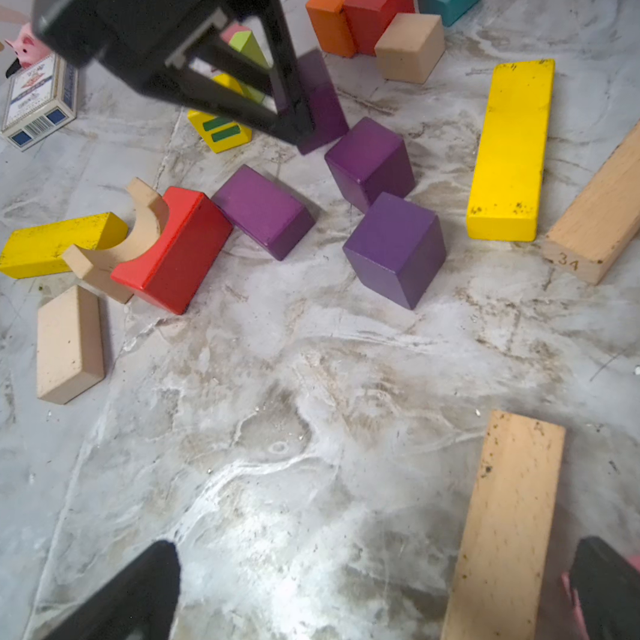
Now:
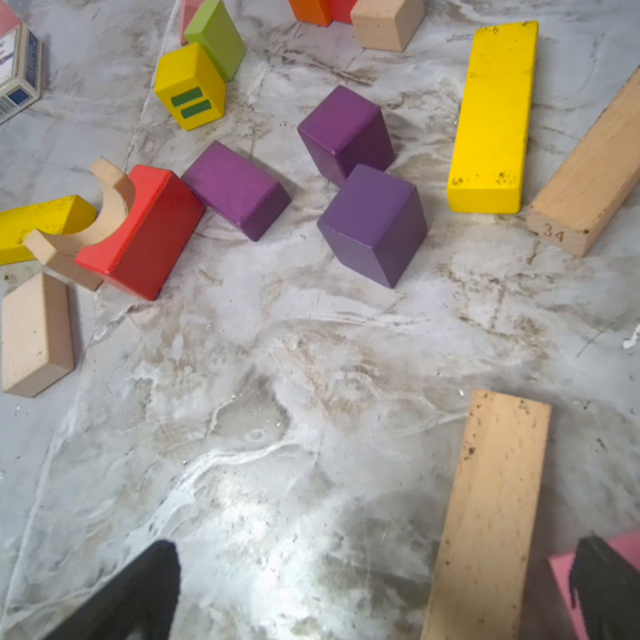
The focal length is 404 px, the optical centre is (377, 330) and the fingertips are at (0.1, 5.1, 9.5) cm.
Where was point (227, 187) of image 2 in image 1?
[254, 209]
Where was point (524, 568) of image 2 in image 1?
[539, 585]
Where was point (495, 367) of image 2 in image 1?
[511, 389]
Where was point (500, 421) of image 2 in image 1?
[516, 441]
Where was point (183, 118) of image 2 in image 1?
[213, 141]
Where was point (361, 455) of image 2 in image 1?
[380, 470]
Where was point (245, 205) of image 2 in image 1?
[271, 226]
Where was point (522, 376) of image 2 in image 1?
[536, 399]
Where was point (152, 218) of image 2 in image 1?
[184, 237]
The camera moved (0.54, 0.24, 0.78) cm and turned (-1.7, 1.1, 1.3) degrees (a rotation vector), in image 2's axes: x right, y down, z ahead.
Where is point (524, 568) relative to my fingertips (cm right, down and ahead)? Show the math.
In image 1: (539, 585)
Lens distortion: small
Without the rotation = (539, 585) rotated by (1.7, -1.1, -1.3) degrees = (533, 563)
Shift in x = 533 − 524 = 9 px, too small to triangulate
Depth by eye ≈ 11.1 cm
Right of the camera ≈ 4.0 cm
Down from the camera ≈ 6.1 cm
Offset = (right, down, depth) − fingertips = (4.0, 6.1, 11.1) − (0.1, 5.1, 9.5) = (3.9, 1.0, 1.6) cm
If I closed now, would that point be between the fingertips? maybe
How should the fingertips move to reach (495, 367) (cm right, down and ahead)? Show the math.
In image 1: (511, 389)
Lens distortion: small
Without the rotation = (511, 389) rotated by (1.7, -1.1, -1.3) degrees = (503, 374)
Shift in x = 503 − 495 = 8 px, too small to triangulate
Depth by eye ≈ 14.9 cm
Right of the camera = (x − centre x) × depth / focal length = (495 − 377) × 14.9 / 404 = 4.4 cm
Down from the camera = (y − centre y) × depth / focal length = (367 − 330) × 14.9 / 404 = 1.4 cm
Offset = (right, down, depth) − fingertips = (4.4, 1.4, 14.9) − (0.1, 5.1, 9.5) = (4.3, -3.7, 5.4) cm
If I closed now, would that point be between the fingertips? no
